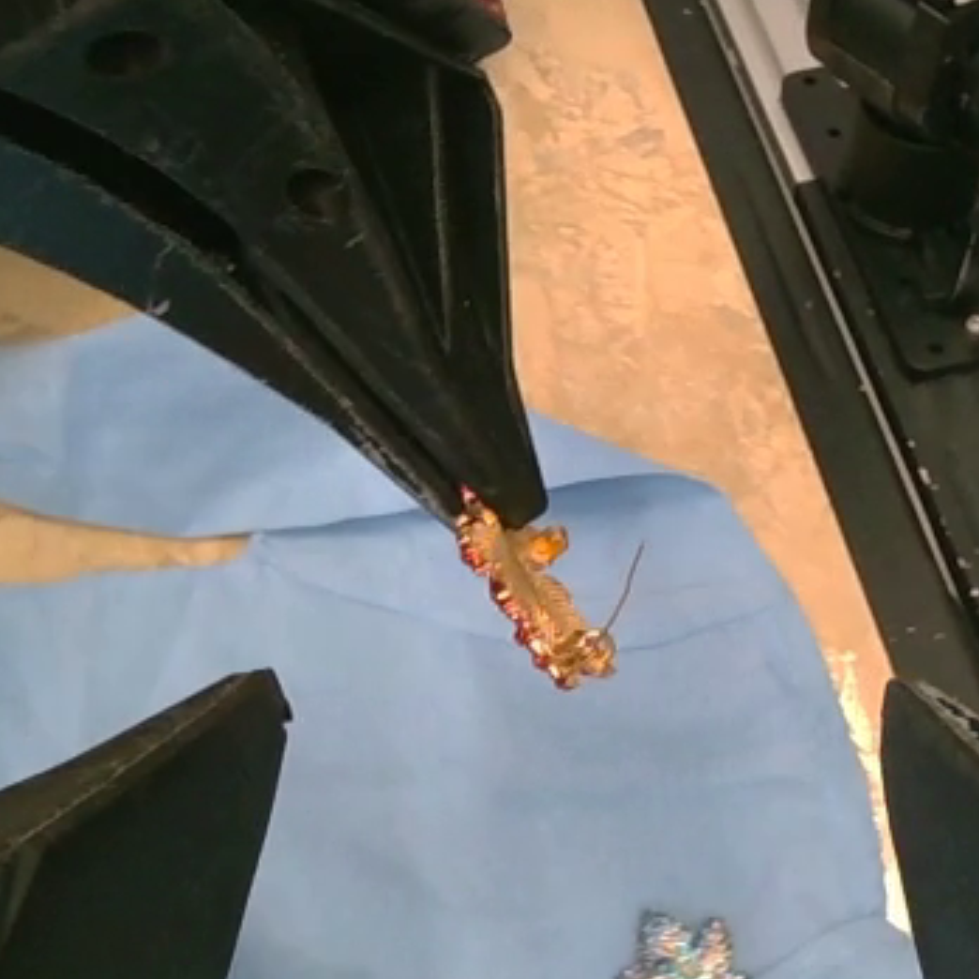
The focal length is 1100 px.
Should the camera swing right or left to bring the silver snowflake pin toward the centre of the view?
right
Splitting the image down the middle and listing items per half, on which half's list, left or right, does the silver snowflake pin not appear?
left
